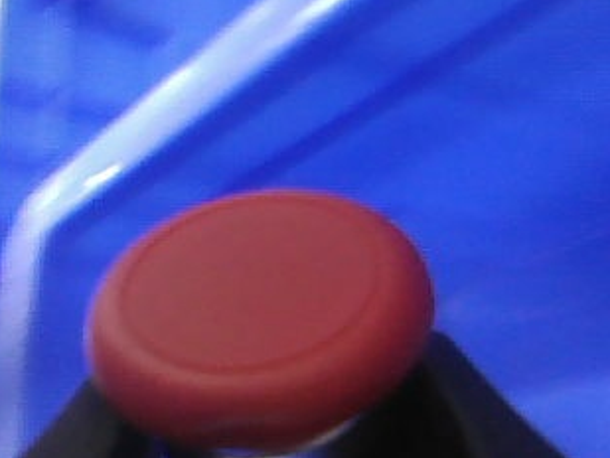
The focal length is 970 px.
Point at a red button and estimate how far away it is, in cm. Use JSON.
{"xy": [267, 314], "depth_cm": 9.1}
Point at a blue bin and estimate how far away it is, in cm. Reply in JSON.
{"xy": [591, 54], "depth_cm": 20.3}
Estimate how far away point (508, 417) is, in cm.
8.9
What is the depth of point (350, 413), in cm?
8.6
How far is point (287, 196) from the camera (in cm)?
10.8
